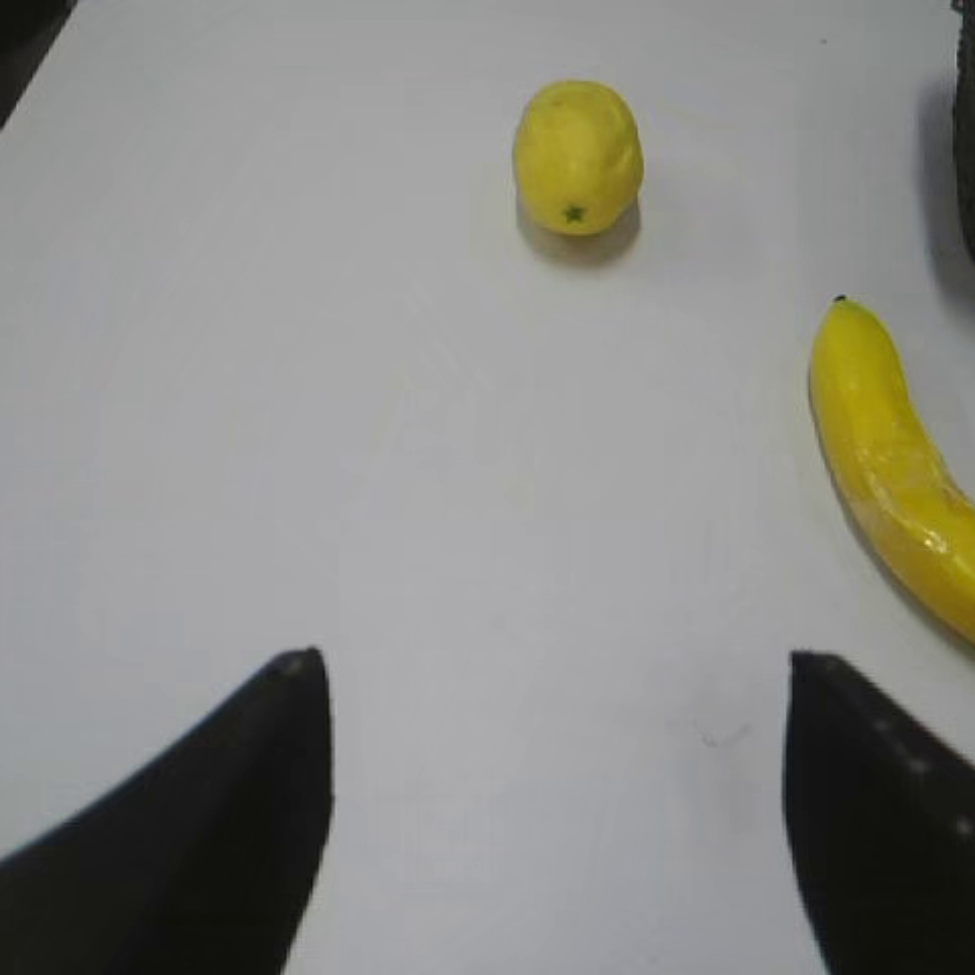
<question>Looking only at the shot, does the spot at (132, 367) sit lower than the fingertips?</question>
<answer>no</answer>
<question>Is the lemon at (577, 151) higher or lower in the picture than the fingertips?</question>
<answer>higher</answer>
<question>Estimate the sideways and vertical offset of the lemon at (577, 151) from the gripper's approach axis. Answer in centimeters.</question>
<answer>1.4 cm right; 4.2 cm up</answer>
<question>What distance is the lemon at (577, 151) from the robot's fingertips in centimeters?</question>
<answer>approx. 41.8 cm</answer>
